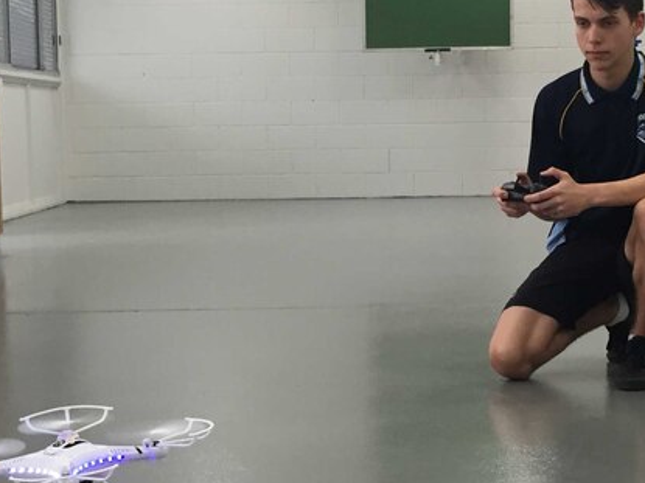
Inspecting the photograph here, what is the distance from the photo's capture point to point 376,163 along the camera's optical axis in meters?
10.8

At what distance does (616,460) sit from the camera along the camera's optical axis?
2.40 meters

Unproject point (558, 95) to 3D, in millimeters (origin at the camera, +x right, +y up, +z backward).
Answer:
(584, 361, -3214)

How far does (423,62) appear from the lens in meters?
10.7

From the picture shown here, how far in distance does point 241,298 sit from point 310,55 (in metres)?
6.22

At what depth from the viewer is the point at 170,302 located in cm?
472

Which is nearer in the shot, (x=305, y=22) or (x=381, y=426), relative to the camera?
(x=381, y=426)

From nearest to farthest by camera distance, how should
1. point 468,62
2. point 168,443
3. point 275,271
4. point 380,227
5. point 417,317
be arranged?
point 168,443 < point 417,317 < point 275,271 < point 380,227 < point 468,62

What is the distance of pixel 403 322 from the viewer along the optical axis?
4.14 m

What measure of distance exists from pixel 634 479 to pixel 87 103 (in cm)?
914

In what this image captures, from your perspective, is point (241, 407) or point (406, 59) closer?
point (241, 407)

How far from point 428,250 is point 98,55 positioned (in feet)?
17.5

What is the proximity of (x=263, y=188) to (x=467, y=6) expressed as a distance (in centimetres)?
223

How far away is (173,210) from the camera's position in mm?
9735

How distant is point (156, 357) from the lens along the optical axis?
11.8 ft

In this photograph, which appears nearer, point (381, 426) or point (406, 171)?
point (381, 426)

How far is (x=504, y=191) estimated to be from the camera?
3.00 meters

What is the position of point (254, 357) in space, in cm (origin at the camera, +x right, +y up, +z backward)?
(-19, -32, -357)

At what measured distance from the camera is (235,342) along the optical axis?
3818 mm

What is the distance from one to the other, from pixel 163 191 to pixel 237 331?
707cm

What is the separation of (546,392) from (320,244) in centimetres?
376

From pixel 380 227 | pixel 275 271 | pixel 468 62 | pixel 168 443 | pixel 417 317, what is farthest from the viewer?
pixel 468 62

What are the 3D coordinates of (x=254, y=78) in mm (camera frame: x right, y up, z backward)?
(-558, 1335, -10770)
